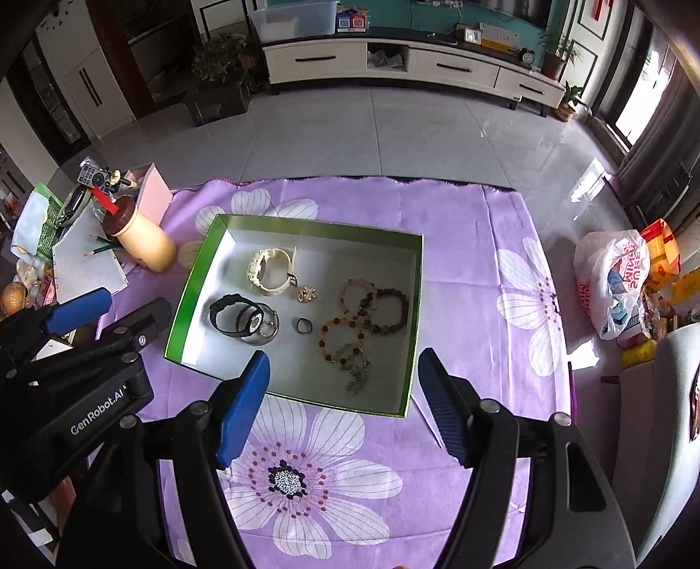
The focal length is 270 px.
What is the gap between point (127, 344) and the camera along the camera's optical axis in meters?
0.087

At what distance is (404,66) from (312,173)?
3.312ft

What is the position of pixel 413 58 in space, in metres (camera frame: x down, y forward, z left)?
(-1.315, 1.117, -0.392)

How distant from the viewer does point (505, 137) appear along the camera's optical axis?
116.9 centimetres

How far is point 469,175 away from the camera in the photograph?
1024mm

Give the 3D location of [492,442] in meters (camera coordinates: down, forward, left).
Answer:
(0.048, 0.063, -0.045)

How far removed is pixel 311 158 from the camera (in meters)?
1.078

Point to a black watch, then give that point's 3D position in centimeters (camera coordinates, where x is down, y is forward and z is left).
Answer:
(229,317), at (4.5, 34.5, 16.0)

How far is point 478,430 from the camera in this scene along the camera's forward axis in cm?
7.4

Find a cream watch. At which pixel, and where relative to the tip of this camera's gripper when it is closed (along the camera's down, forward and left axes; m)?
(269, 267), offset (-0.061, 0.243, 0.110)

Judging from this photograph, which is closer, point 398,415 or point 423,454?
point 398,415

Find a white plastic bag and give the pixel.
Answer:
[612,280]

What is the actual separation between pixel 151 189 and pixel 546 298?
0.703 m

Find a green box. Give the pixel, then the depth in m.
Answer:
[415,324], 0.266 m

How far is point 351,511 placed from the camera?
0.240m

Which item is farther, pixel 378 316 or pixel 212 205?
pixel 212 205

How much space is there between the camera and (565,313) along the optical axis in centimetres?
75.2

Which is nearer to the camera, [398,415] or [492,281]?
[398,415]

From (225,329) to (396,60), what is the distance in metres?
1.731

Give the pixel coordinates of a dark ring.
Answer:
(304,326)

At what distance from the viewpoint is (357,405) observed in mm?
294

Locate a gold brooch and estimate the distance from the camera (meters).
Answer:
(307,293), 0.343 meters

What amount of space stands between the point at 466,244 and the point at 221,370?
0.395 meters
